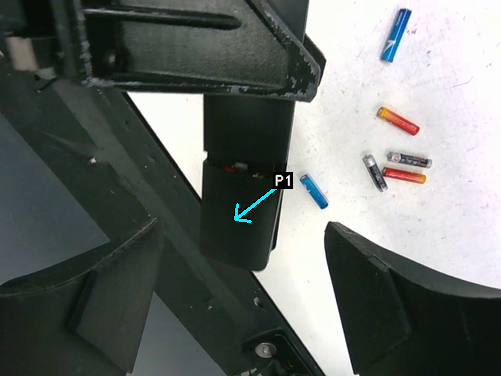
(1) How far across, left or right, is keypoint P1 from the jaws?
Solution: 4 millimetres left
